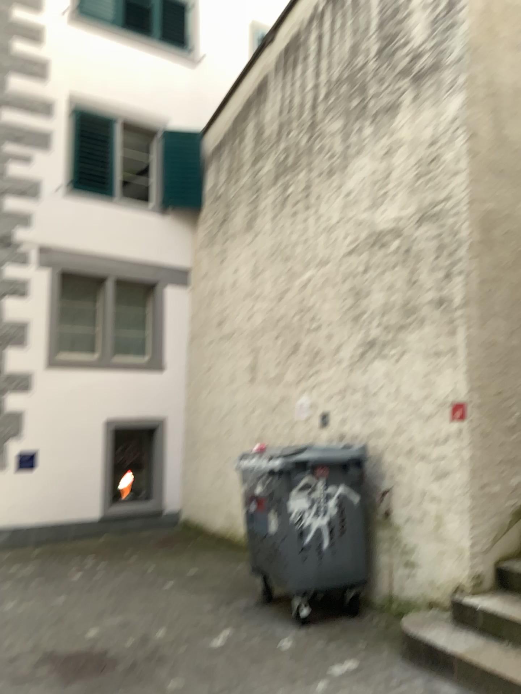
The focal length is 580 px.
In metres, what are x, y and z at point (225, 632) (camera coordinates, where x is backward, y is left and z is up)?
(-4.30, 0.27, -2.12)

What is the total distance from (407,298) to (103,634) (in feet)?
11.4

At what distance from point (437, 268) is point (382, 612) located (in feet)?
8.56

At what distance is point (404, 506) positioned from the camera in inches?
173

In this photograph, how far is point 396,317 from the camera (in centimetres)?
468

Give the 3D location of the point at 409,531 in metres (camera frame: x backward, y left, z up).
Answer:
(-4.32, -1.10, -1.38)

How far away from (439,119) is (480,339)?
1769mm

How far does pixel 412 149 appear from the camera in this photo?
4746mm

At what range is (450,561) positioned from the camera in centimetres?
396

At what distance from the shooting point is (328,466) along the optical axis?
14.9 ft

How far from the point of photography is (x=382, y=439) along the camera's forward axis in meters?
4.73

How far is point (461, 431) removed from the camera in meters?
4.02

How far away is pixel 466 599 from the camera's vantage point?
376 cm

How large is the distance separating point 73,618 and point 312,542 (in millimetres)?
2136

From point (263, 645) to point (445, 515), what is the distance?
1.55 meters

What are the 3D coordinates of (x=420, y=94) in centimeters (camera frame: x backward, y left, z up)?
(-470, -128, 202)

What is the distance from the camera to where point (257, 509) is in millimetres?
4879
